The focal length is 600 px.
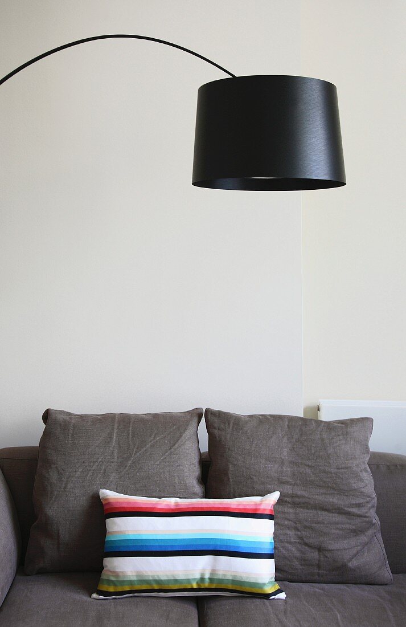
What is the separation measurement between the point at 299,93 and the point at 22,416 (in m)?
1.88

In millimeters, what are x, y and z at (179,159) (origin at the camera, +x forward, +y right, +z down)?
(2646, -106, -681)

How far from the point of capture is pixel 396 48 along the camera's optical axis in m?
2.78

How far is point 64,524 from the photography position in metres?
2.14

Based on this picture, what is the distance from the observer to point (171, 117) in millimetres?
2643

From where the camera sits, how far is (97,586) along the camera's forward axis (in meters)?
2.04

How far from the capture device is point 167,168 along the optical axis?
2.65 metres

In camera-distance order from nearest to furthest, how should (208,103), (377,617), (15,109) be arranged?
1. (208,103)
2. (377,617)
3. (15,109)

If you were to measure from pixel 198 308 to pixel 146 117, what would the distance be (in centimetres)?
88

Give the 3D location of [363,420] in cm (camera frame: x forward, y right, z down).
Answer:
(230, 62, 41)

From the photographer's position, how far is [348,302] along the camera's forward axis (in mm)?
2812

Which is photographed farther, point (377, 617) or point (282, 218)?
point (282, 218)

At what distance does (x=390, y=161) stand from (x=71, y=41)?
155cm

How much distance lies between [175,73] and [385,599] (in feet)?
7.38

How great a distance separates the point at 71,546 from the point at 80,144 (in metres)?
1.66

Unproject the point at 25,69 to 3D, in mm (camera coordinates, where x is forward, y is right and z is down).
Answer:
(2619, -780, -1072)

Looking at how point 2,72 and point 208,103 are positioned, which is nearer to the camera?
point 208,103

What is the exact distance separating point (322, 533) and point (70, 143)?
6.26 feet

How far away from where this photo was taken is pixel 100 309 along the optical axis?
266cm

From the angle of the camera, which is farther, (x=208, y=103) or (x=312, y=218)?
(x=312, y=218)

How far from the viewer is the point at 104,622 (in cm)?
184

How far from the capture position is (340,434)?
2.25 metres

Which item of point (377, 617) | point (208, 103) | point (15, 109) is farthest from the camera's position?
point (15, 109)
